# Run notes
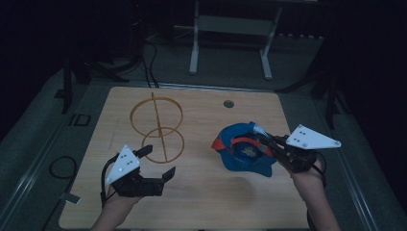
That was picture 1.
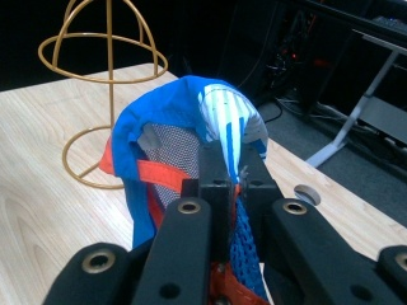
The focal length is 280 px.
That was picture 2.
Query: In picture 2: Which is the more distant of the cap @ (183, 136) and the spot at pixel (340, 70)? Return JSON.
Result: {"estimate": "spot at pixel (340, 70)"}
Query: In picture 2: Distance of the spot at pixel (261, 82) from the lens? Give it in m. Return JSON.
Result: {"estimate_m": 1.821}
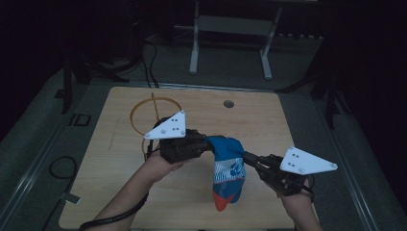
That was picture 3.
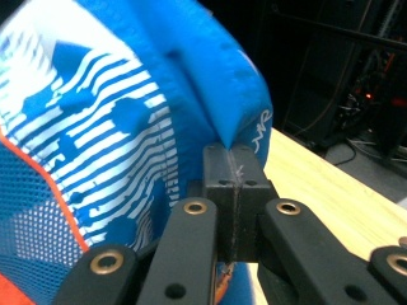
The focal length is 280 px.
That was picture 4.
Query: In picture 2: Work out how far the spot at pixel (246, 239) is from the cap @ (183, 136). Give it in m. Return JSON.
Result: {"estimate_m": 0.078}
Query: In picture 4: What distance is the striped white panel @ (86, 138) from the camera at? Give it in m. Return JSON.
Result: {"estimate_m": 0.107}
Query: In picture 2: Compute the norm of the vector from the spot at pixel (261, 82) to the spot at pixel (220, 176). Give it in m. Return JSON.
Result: {"estimate_m": 1.838}
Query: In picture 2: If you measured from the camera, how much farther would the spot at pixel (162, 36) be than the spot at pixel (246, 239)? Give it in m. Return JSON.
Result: {"estimate_m": 1.512}
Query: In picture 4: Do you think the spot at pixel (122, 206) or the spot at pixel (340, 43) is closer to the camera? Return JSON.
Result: {"estimate": "spot at pixel (122, 206)"}
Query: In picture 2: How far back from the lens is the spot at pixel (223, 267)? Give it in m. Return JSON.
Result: {"estimate_m": 0.081}
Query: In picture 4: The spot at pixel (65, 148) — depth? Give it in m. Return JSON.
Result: {"estimate_m": 0.107}
